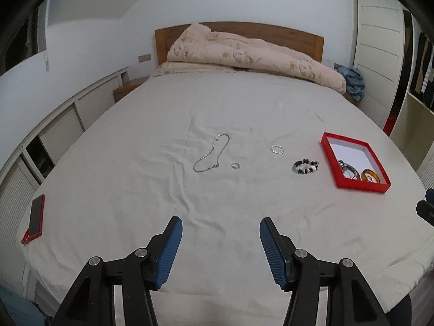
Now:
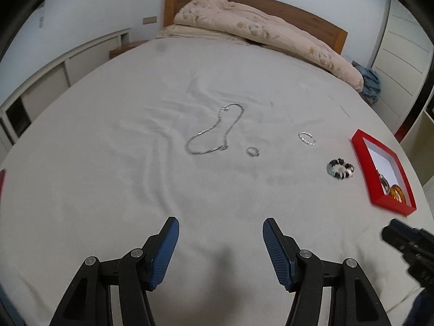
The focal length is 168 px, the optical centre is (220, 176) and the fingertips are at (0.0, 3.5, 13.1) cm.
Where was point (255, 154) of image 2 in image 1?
[237, 167]
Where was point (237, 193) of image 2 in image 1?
[226, 191]
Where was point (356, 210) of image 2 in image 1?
[320, 194]
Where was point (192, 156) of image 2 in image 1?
[198, 173]
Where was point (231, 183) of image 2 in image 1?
[222, 186]
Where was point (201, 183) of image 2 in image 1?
[204, 188]
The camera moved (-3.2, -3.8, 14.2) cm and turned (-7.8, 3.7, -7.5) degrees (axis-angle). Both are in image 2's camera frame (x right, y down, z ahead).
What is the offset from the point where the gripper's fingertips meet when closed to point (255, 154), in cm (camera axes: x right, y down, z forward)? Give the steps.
Same point in image 1: (237, 167)
Lens distortion: small
Corrected for the turn = (237, 167) rotated by (7.8, -3.7, 7.5) degrees = (229, 146)
Shift in x = 229 - 255 = -26 px
Pixels from centre = 229 - 220 = 9 px
Depth = (focal length × move right - pixels from centre × move ahead) / shift = (168 × (-3.2) - 9 × 14.2) / (-26) = (-537.6 - 127.8) / (-26) = -665.4 / (-26) = 25.6 cm
Right of the camera ≈ 5.5 cm
Down from the camera ≈ -3.5 cm
From the fingertips = (right, down, depth) - fingertips = (5.5, -3.5, 25.6) - (0.0, 3.5, 13.1) = (5.5, -7.0, 12.5) cm
Is that point where the fingertips would close? no
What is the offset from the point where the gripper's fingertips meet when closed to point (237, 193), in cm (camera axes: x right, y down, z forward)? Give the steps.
Same point in image 1: (226, 191)
Lens distortion: small
Corrected for the turn = (226, 191) rotated by (7.8, -3.7, 7.5) degrees = (215, 168)
Shift in y = 168 - 193 = -25 px
Pixels from centre = 168 - 176 = -8 px
Depth = (focal length × move down - pixels from centre × move ahead) / shift = (168 × (-3.8) - (-8) × 14.2) / (-25) = (-638.4 - (-113.6)) / (-25) = -524.8 / (-25) = 21.0 cm
Right of the camera = (x - centre x) × depth / focal length = (237 - 220) × 21.0 / 168 = 2.1 cm
Down from the camera = (y - centre y) × depth / focal length = (193 - 176) × 21.0 / 168 = 2.1 cm
From the fingertips = (right, down, depth) - fingertips = (2.1, 2.1, 21.0) - (0.0, 3.5, 13.1) = (2.1, -1.4, 7.9) cm
Is that point where the fingertips would close? no
